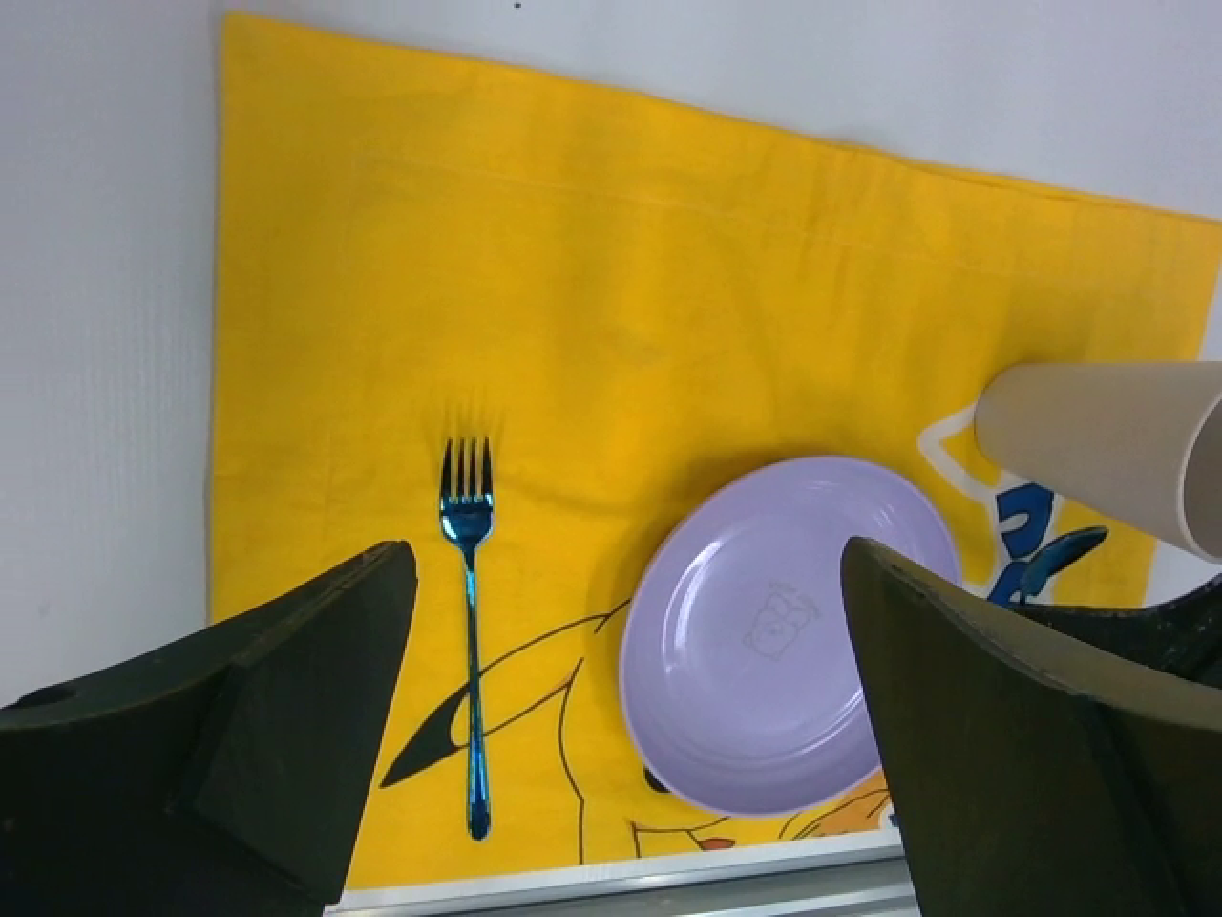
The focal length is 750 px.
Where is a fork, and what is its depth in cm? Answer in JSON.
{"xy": [464, 501], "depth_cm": 33.6}
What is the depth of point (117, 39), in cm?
26.1
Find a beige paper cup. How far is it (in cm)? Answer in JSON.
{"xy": [1121, 438], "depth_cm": 34.2}
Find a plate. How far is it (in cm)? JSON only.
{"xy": [739, 686], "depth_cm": 40.0}
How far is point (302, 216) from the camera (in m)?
0.29
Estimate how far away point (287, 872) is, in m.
0.10
